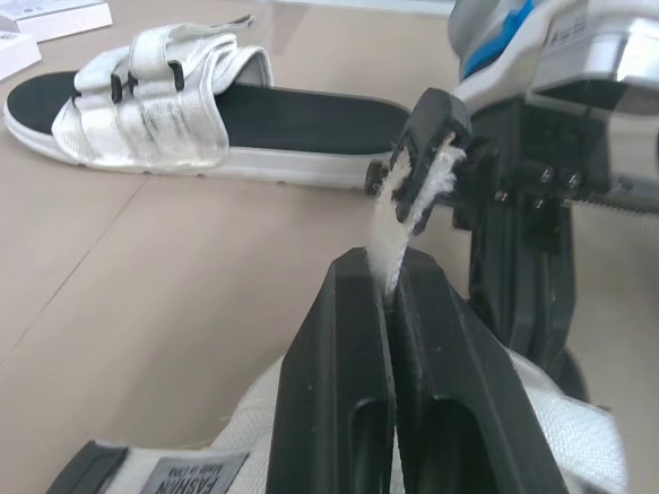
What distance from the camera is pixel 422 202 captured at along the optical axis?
0.217 feet

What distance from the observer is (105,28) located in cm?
48.7

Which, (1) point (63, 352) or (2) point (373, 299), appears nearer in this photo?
(2) point (373, 299)

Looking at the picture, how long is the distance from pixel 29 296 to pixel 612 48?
225mm

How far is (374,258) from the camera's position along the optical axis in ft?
0.246

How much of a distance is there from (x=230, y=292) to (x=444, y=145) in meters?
0.147

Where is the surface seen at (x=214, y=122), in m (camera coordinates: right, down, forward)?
(-0.061, -0.066, 0.238)

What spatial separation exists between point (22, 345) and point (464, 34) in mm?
234

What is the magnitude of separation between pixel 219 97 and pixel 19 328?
0.170 m

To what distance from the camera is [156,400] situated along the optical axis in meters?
0.156

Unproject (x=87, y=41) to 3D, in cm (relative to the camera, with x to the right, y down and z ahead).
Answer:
(-24.4, -20.8, 44.8)

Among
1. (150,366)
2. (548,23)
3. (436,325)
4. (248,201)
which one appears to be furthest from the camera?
(248,201)

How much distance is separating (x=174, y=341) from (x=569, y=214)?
15.1 cm

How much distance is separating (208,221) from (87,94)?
96 mm

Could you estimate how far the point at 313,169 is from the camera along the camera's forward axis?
0.817 ft

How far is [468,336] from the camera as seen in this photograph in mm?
64

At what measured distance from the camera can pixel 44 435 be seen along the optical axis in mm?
146

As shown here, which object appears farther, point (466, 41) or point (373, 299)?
point (466, 41)

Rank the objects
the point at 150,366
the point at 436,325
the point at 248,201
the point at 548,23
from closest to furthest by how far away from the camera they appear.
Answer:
the point at 436,325 → the point at 548,23 → the point at 150,366 → the point at 248,201

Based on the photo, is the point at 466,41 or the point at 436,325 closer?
the point at 436,325

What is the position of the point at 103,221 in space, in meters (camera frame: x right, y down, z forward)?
(-0.118, -0.014, 0.233)

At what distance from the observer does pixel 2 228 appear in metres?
0.226

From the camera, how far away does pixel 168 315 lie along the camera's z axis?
0.186 metres
